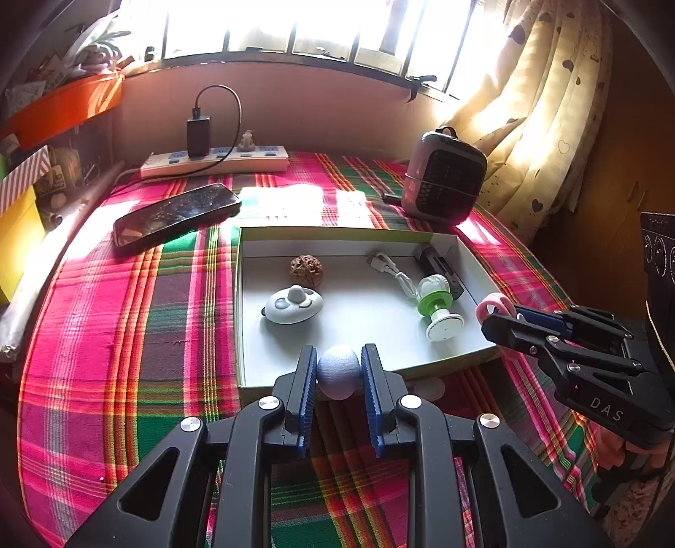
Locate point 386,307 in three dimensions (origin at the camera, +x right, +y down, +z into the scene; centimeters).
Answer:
(4.3, 1.9, 22.7)

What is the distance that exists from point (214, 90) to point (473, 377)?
631 mm

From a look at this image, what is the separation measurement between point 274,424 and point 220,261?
0.191 m

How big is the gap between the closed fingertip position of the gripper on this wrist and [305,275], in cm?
9.3

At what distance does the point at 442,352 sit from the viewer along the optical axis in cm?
20.4

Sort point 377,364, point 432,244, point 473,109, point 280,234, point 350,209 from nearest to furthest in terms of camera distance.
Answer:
point 377,364 → point 280,234 → point 432,244 → point 350,209 → point 473,109

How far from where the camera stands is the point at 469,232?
15.32 inches

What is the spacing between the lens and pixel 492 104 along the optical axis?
1.467 ft

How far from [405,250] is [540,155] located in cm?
77.3

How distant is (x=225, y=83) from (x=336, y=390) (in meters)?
0.577

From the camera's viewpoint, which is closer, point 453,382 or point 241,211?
point 453,382

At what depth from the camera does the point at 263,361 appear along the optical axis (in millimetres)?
168

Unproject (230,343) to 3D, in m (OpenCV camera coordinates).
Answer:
(-0.077, 0.041, 0.174)

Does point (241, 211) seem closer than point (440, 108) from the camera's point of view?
Yes

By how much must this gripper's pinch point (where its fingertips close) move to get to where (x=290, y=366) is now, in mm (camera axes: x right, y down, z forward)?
(-32, 20, 40)

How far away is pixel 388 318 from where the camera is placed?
219 mm

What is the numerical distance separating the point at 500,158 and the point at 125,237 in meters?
0.817

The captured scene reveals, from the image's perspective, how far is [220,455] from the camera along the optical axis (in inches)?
2.42

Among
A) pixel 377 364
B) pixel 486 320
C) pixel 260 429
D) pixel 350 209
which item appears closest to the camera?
pixel 260 429

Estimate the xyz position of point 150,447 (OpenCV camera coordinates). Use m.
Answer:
(-0.117, 0.100, 0.108)

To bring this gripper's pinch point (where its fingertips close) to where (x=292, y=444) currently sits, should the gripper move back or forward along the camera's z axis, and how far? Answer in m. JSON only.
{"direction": "back", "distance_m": 0.064}

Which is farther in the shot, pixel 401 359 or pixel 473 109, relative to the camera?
pixel 473 109

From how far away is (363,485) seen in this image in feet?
0.407

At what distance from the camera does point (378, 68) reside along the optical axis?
0.445m

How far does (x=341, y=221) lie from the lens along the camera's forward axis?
31.4 centimetres

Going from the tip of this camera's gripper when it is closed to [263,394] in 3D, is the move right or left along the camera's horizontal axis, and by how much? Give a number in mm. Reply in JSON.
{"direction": "left", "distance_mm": 38}

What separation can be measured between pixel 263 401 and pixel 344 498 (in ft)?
0.325
